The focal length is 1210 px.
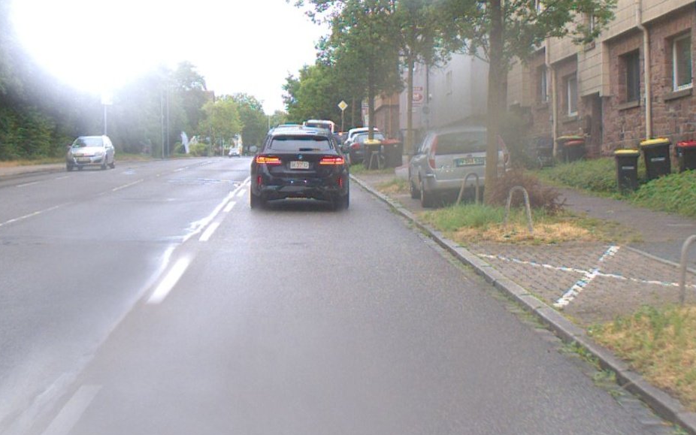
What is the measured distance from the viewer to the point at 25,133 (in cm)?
6560

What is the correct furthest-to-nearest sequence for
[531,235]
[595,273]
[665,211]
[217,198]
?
[217,198] > [665,211] > [531,235] > [595,273]

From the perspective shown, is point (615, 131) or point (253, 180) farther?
point (615, 131)

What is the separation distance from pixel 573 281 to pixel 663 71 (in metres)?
16.3

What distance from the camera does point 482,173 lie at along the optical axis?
23011mm

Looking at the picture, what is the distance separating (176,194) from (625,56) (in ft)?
39.0

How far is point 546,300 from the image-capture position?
10.8m

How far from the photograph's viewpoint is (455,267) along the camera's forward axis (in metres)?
13.6

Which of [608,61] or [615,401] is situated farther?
[608,61]

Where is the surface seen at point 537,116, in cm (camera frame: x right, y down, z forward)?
(627, -319, 4032)

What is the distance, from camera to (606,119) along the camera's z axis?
31.9m

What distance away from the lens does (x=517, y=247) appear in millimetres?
15349

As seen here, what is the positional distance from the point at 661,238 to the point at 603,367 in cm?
754

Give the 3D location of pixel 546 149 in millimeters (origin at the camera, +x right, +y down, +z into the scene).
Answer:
(5987, -1985, 36758)

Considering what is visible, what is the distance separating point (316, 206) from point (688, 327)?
1505 cm

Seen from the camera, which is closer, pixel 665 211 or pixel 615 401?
pixel 615 401

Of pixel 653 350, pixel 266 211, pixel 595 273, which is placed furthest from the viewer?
pixel 266 211

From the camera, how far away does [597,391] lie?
7239mm

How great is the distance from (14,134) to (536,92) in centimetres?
3345

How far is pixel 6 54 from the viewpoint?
52.8m

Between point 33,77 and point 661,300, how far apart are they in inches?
2334

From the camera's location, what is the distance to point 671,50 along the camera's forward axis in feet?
88.4

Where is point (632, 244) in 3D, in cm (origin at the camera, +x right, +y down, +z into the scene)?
(344, 31, 1485)
